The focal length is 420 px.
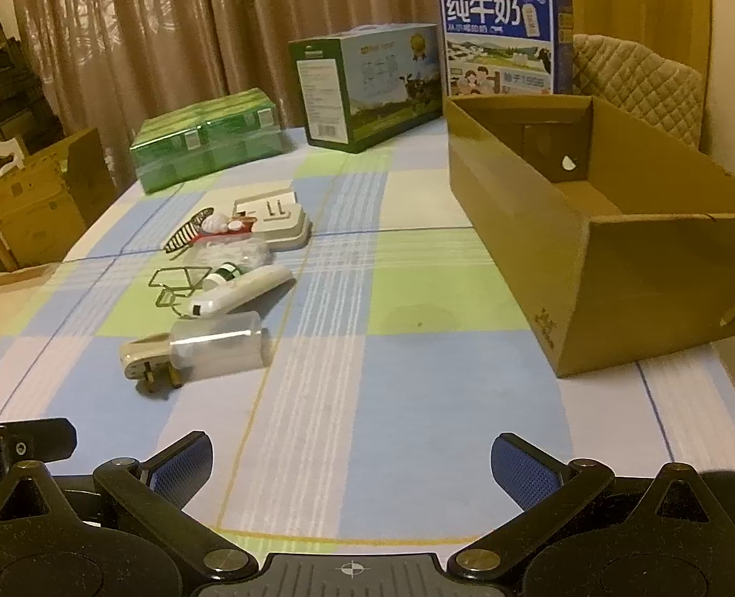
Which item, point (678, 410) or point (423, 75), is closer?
point (678, 410)

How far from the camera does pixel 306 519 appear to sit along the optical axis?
9.13 inches

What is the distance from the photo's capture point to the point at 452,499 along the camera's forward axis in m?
0.23

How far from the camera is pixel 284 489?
0.818 ft

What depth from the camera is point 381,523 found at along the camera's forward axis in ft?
0.74

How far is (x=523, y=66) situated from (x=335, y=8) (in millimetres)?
1054

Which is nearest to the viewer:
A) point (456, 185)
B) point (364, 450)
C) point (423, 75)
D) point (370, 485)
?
point (370, 485)

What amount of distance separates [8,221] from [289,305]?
4.558ft

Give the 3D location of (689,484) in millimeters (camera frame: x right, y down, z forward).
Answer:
(68, 37, 65)

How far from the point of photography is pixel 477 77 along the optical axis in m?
0.70

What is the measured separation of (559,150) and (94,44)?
6.255 feet

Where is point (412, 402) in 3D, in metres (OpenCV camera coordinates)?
(0.032, 0.073, 0.296)

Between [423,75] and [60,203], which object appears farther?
[60,203]

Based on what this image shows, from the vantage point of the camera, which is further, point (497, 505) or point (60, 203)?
point (60, 203)

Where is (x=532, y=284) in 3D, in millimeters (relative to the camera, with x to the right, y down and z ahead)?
(130, -13, 324)

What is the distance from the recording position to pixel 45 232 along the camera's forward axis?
1134 millimetres

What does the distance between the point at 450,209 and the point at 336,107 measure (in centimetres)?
29.3

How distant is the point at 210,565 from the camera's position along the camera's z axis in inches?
2.04

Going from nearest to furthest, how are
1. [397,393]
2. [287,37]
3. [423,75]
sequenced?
[397,393]
[423,75]
[287,37]

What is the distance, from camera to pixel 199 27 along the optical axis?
4.526 feet

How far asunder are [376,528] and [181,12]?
73.35 inches

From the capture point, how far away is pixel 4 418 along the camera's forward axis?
30.7cm

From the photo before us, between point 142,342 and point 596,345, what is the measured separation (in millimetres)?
346
